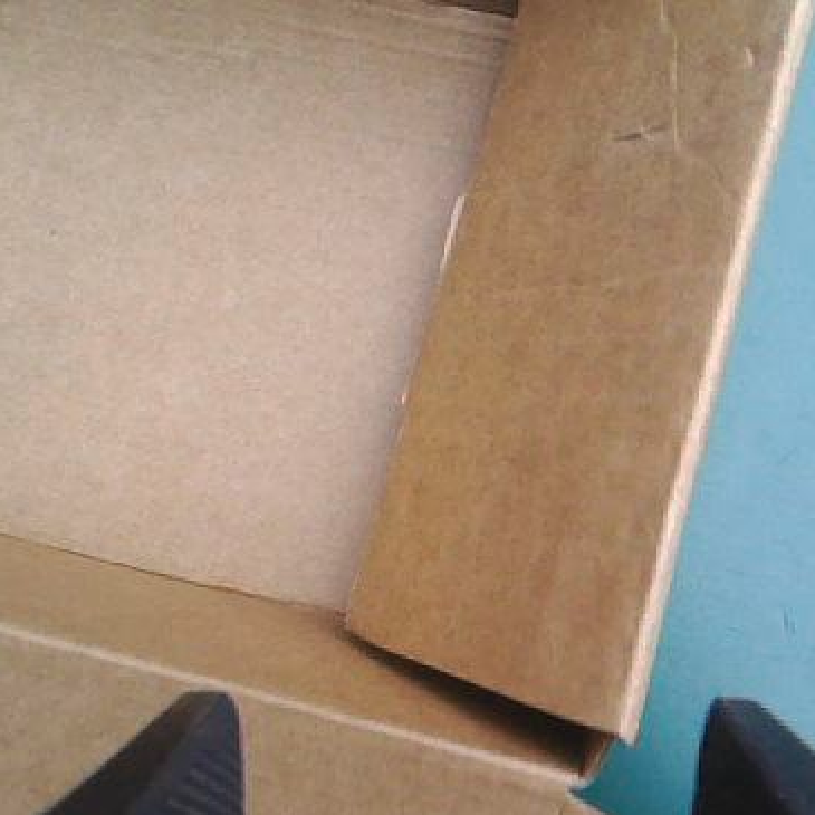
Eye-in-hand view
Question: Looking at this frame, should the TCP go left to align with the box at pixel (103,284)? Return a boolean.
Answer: true

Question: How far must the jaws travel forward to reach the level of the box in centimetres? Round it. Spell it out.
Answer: twenty-two centimetres

